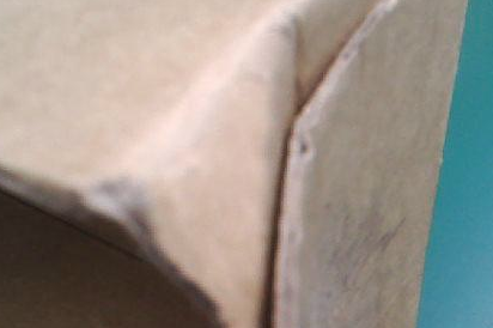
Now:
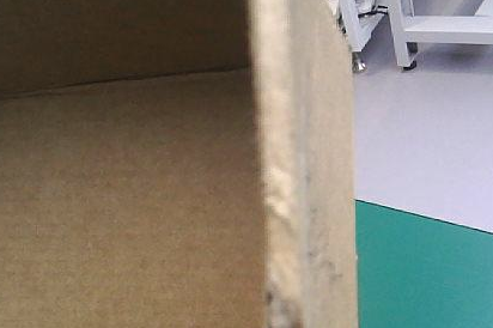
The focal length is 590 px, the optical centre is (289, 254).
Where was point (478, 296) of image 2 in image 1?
out of view
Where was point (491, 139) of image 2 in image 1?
out of view
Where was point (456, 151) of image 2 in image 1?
out of view
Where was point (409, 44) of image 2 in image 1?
out of view
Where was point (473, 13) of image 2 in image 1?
out of view
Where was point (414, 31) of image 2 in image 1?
out of view
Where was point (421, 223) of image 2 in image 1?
out of view
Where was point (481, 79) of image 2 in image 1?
out of view
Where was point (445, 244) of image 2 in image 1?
out of view
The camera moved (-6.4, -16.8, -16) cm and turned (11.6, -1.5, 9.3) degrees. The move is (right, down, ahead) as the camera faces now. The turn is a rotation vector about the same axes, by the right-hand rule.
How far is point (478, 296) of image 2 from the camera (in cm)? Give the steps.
In image 1: out of view, so can't triangulate
Depth by eye ≈ 57.4 cm
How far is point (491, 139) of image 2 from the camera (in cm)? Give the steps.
In image 1: out of view, so can't triangulate
Depth by eye ≈ 191.4 cm
